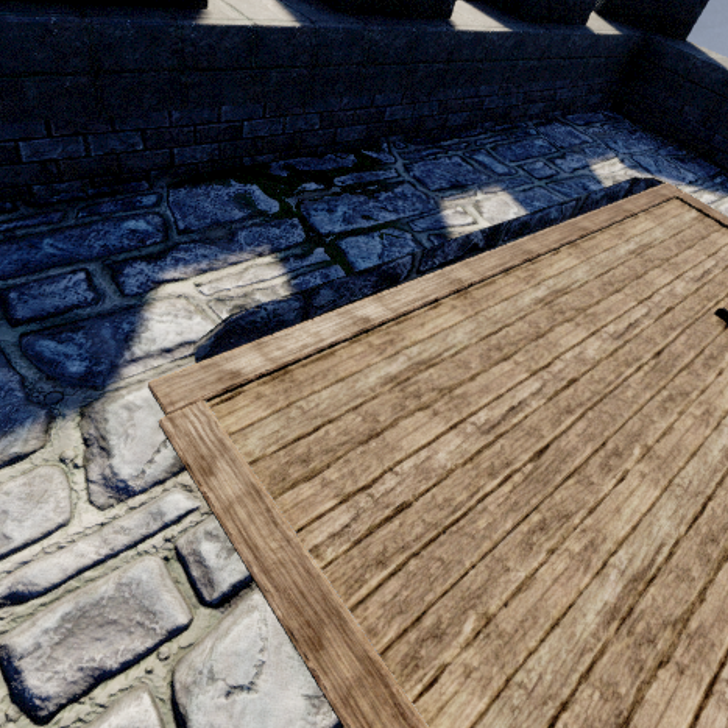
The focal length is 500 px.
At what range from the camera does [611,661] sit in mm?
2066

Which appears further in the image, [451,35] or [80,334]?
[451,35]

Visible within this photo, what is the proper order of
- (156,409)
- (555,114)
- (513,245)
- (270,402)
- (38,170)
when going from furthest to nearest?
(555,114) → (513,245) → (38,170) → (270,402) → (156,409)

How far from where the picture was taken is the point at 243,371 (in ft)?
8.55

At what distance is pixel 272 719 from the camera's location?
173cm

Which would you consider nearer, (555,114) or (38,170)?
(38,170)

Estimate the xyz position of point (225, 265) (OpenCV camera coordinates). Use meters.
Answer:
(-0.88, -0.63, 3.17)

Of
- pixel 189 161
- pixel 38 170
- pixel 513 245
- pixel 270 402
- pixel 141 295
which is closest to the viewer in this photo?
pixel 270 402

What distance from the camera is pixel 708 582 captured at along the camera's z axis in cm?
240

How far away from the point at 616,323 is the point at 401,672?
9.36ft

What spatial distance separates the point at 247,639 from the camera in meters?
1.87

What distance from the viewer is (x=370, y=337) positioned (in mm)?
3015

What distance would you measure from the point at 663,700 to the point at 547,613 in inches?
20.2

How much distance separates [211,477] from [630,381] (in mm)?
2657

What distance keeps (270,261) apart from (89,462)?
65.2 inches

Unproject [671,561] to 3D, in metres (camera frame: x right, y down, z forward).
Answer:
(1.49, 0.95, 2.42)

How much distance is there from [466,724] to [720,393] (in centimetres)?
279

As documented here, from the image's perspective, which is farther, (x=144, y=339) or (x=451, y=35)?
(x=451, y=35)

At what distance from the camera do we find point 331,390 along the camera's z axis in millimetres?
2692

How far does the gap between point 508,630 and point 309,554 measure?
0.87 meters

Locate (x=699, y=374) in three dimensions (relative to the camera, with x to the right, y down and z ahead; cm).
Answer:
(236, 7, 343)

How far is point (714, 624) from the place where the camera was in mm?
2258

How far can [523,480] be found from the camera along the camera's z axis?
256 centimetres
